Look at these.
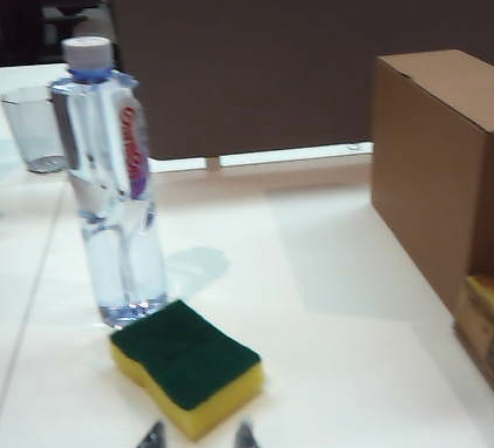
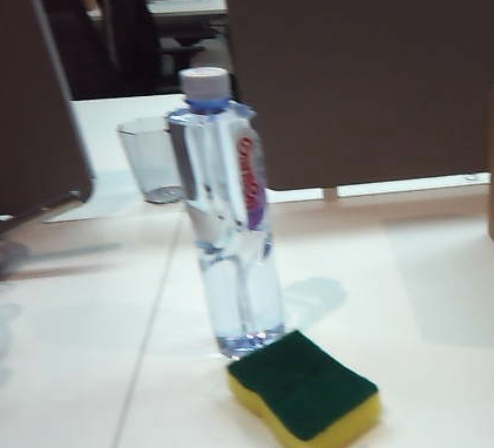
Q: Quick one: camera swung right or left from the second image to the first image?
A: right
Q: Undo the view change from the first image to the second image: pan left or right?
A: right
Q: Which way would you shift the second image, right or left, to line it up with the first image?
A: left
